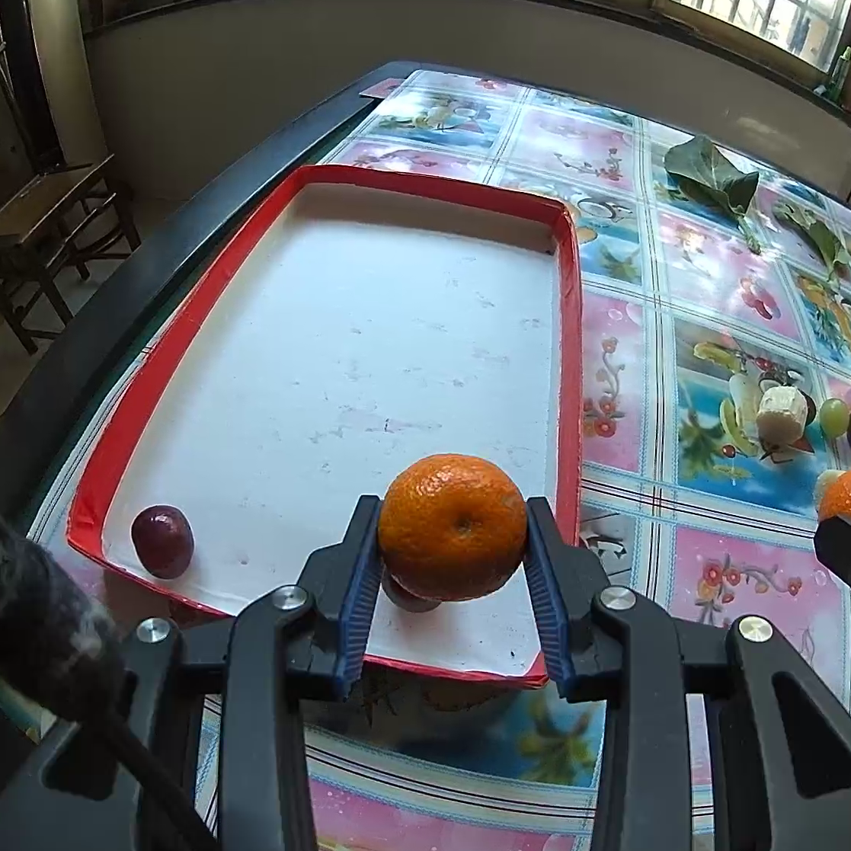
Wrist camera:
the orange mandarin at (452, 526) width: 3 cm.
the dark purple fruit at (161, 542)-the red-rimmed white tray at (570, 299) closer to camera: The dark purple fruit.
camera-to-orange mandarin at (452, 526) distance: 10 cm.
